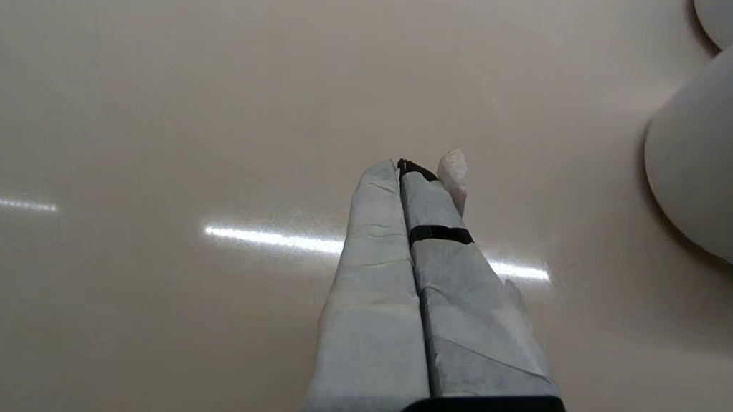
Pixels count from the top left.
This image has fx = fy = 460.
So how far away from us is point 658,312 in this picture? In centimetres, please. 21.2 centimetres
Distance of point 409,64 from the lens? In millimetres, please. 258 millimetres
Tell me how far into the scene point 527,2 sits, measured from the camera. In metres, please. 0.274 metres
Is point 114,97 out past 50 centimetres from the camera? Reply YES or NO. NO
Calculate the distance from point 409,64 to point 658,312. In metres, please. 0.175 metres
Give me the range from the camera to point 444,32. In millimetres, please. 266 millimetres
